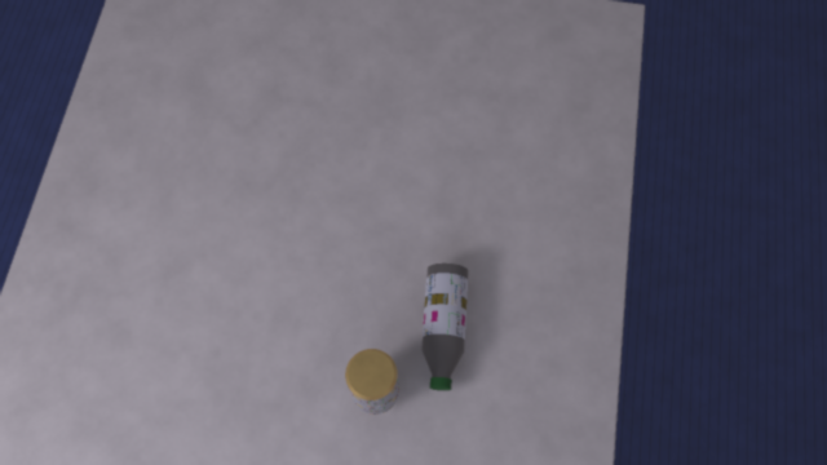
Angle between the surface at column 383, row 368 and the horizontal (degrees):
0
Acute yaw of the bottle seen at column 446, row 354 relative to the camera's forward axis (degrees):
4
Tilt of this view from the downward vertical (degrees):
21
